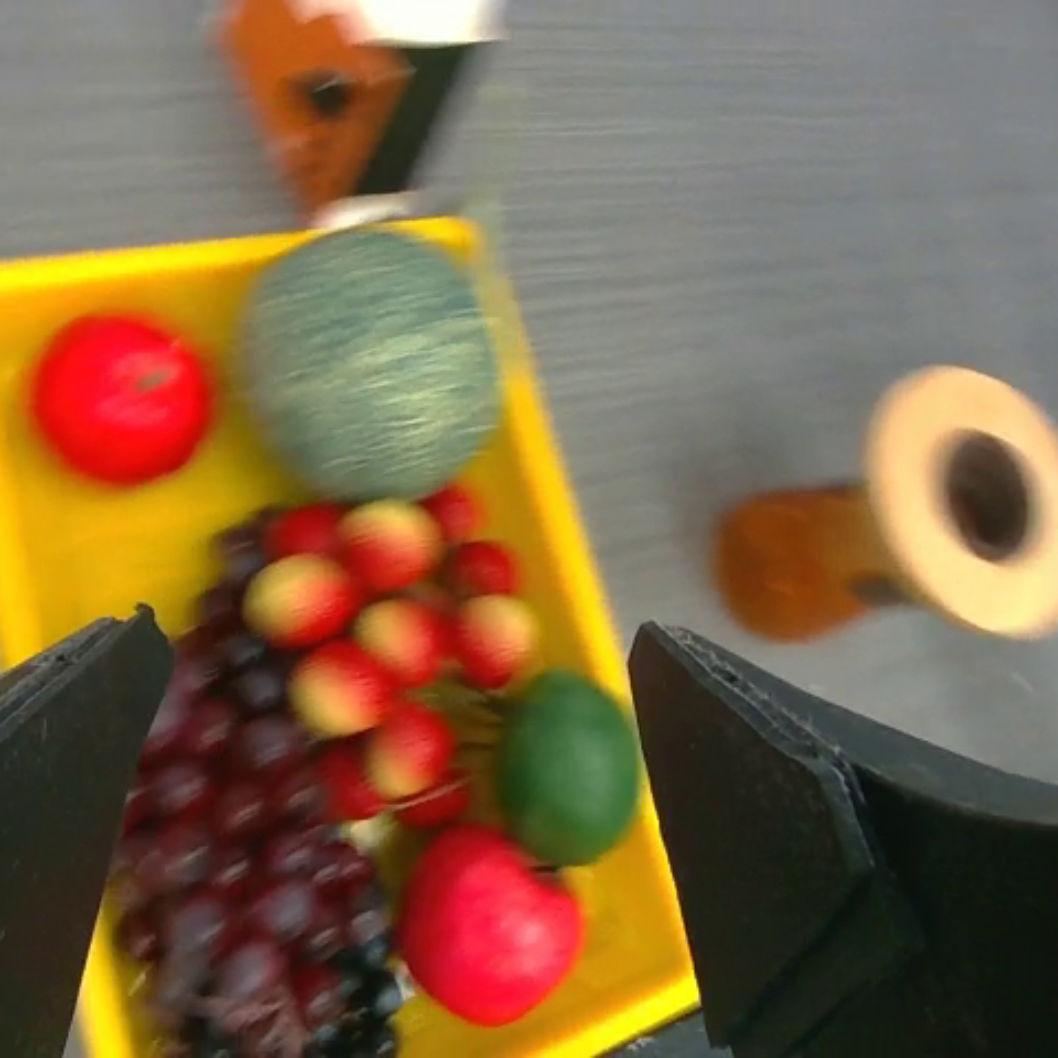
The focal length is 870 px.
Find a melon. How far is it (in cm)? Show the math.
Location: (371, 380)
Opposite edges: (334, 232), (401, 497)
Size in the image = √((401 - 334)² + (497 - 232)²) = 273 px
Real size ≈ 10.8 cm
Depth = focal length × real size / size in the image = 870 × 10.8 / 273 = 34.4 cm
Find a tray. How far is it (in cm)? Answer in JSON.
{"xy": [67, 549], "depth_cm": 38.1}
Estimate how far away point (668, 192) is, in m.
0.545
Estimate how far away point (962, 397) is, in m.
0.382
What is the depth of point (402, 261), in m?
0.333
